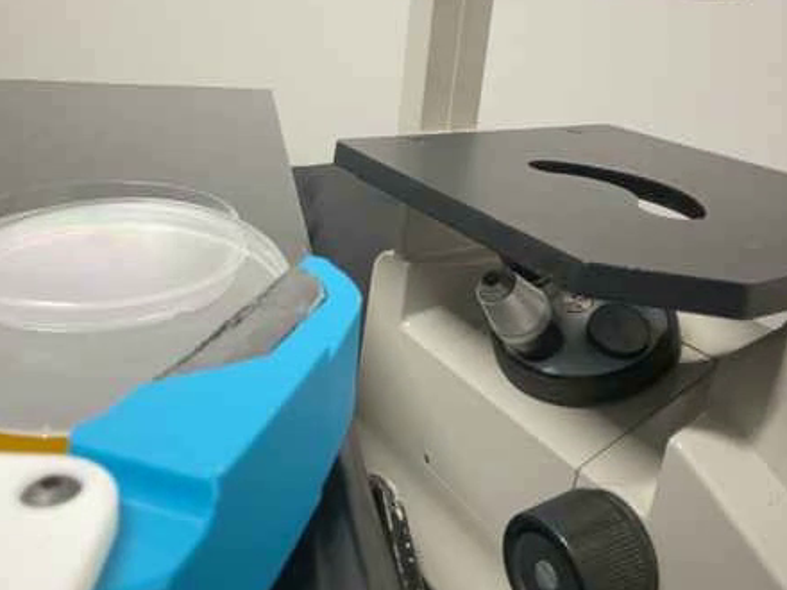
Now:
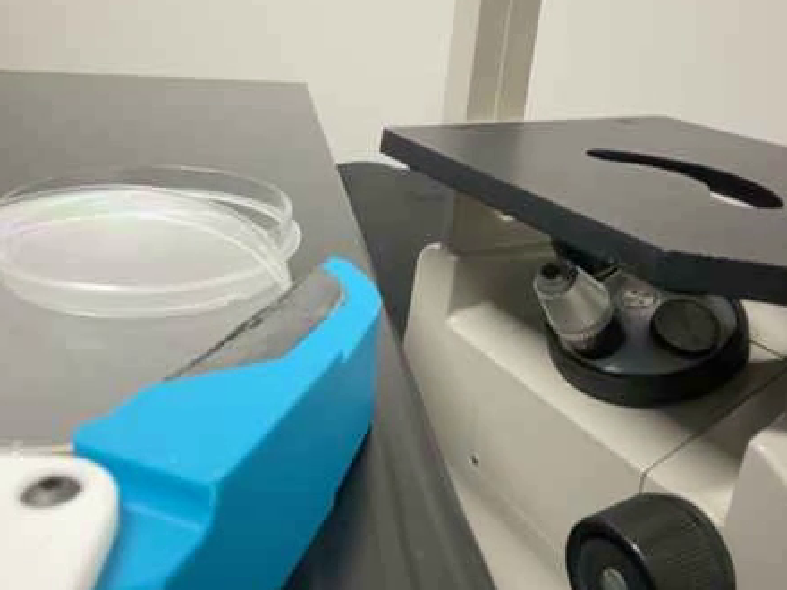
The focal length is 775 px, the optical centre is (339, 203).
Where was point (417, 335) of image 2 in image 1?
[374, 338]
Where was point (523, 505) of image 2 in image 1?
[470, 501]
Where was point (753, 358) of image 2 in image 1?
[683, 358]
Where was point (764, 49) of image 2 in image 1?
[720, 52]
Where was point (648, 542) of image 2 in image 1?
[576, 535]
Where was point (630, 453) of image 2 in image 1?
[565, 450]
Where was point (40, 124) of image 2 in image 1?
[1, 135]
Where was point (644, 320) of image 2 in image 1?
[581, 324]
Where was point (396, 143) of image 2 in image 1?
[348, 156]
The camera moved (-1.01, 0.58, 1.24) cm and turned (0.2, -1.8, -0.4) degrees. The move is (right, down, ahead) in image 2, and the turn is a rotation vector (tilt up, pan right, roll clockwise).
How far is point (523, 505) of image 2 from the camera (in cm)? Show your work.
Same point in image 1: (470, 501)
Lens distortion: small
With the camera's turn undone = (470, 501) rotated by (-0.2, 1.8, 0.4) degrees = (493, 507)
Parallax in x = 493 - 523 = -30 px
Pixels from centre = 493 - 339 = 154 px
Depth = (focal length * move right - pixels from centre * move ahead) / parallax = (775 * (-1.01) - 154 * 1.24) / (-30) = (-782.75 - 190.96) / (-30) = -973.71 / (-30) = 32.5 cm
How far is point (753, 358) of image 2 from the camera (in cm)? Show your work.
Same point in image 1: (683, 358)
Lens distortion: small
With the camera's turn undone = (683, 358) rotated by (-0.2, 1.8, 0.4) degrees = (712, 366)
Parallax in x = 712 - 753 = -41 px
Pixels from centre = 712 - 339 = 373 px
Depth = (focal length * move right - pixels from centre * move ahead) / parallax = (775 * (-1.01) - 373 * 1.24) / (-41) = (-782.75 - 462.52) / (-41) = -1245.27 / (-41) = 30.4 cm
